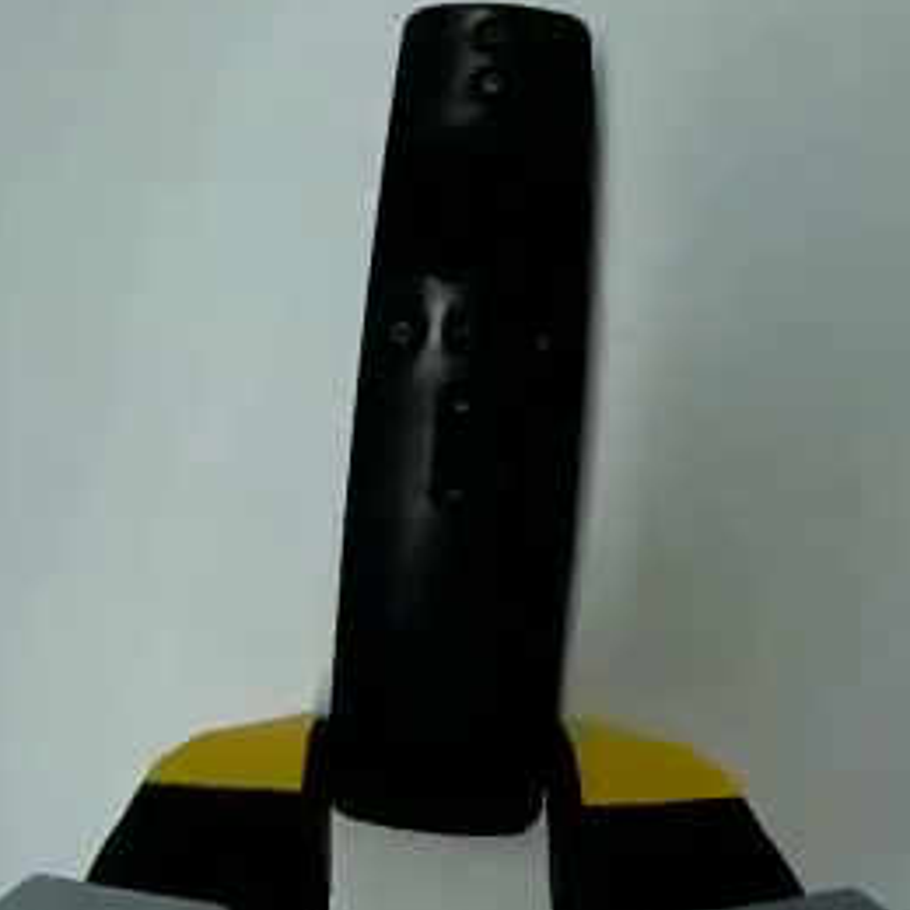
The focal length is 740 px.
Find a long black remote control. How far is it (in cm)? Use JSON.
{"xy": [439, 740], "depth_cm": 10.7}
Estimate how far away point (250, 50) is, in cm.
14.7
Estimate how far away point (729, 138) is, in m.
0.140
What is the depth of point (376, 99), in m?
0.144
